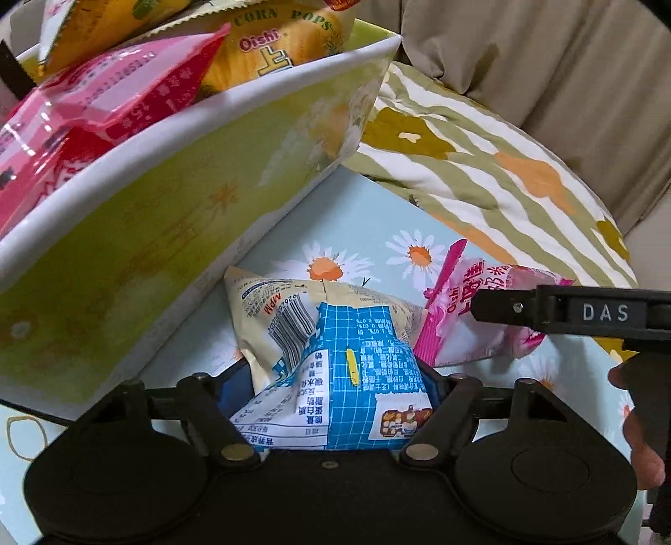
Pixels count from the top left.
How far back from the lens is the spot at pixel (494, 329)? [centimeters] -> The camera is 17.8 cm from the spot at pixel (494, 329).
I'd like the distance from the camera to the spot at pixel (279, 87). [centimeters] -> Its depth is about 9.7 cm.
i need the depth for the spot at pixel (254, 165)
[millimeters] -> Roughly 126 mm.
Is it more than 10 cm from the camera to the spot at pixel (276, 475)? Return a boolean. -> false
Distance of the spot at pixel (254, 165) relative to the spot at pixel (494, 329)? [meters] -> 0.166 m or so.
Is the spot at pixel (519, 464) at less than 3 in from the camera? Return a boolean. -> true
